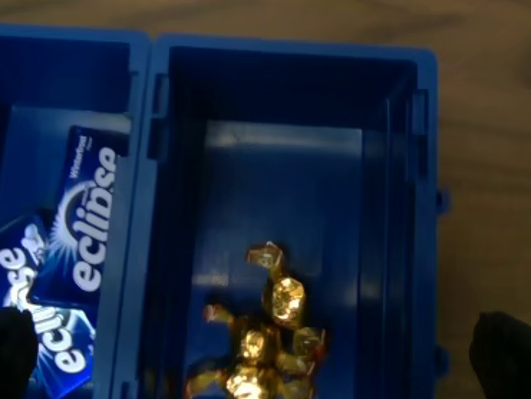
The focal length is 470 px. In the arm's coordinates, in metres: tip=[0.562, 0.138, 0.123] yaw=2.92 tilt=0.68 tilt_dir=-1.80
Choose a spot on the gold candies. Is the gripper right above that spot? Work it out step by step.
Gold candies: pixel (261, 335)
Going straight down, the gripper lands at: (260, 283)
Gap right in the picture ≈ 0.001 m
Gap up in the picture ≈ -0.021 m
Picture right, in the arm's axes = (cos(yaw), sin(yaw)) = (cos(2.92), sin(2.92)) = (-0.976, 0.220)
Picture up, in the arm's axes = (-sin(yaw), cos(yaw)) = (-0.220, -0.976)
Move = gap right × picture right + gap up × picture up = 0.001 × (-0.976, 0.220) + (-0.021) × (-0.220, -0.976) = (0.004, 0.021) m
Goal = tip + move = (0.562, 0.138) + (0.004, 0.021) = (0.566, 0.159) m
Distance to move = √(0.004² + 0.021²) = 0.021 m
Lined up (within 0.02 m)? 0.021 ≥ 0.02, so no
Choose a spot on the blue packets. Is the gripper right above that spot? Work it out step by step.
Blue packets: pixel (60, 263)
Going straight down, the gripper lands at: (260, 283)
Gap right in the picture ≈ -0.080 m
Gap up in the picture ≈ 0.008 m
Picture right, in the arm's axes = (cos(yaw), sin(yaw)) = (cos(2.92), sin(2.92)) = (-0.976, 0.220)
Picture up, in the arm's axes = (-sin(yaw), cos(yaw)) = (-0.220, -0.976)
Move = gap right × picture right + gap up × picture up = -0.080 × (-0.976, 0.220) + 0.008 × (-0.220, -0.976) = (0.076, -0.025) m
Goal = tip + move = (0.562, 0.138) + (0.076, -0.025) = (0.638, 0.113) m
Distance to move = √(0.076² + (-0.025)²) = 0.080 m
Lined up (within 0.02 m)? 0.080 ≥ 0.02, so no
